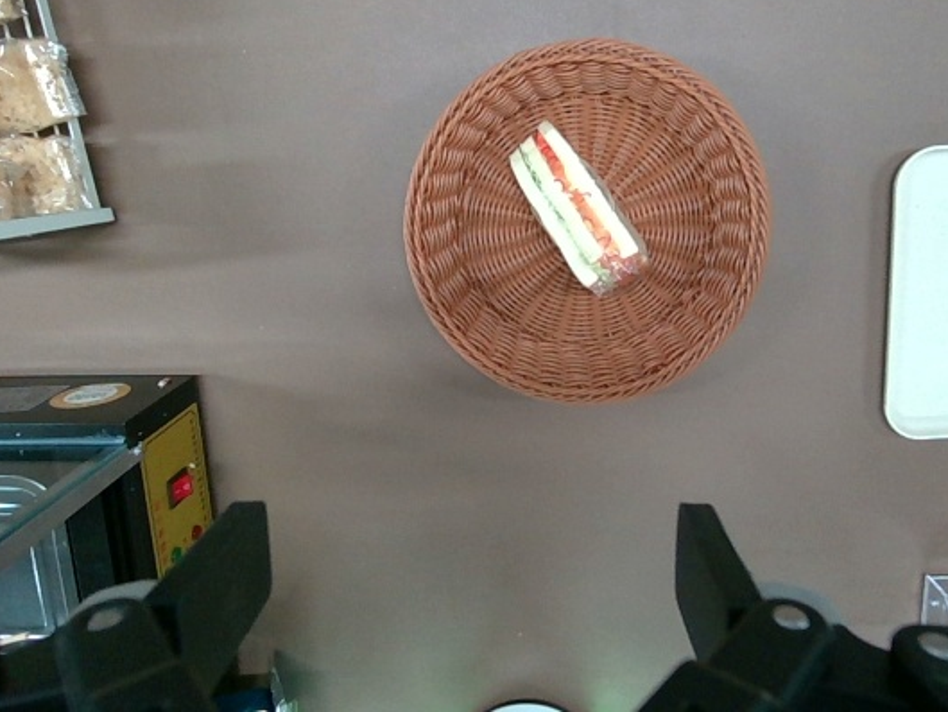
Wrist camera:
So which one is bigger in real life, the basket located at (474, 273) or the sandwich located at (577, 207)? The basket.
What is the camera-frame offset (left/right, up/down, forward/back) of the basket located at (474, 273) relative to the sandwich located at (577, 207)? 84 millimeters left; 46 millimeters down; 103 millimeters forward.
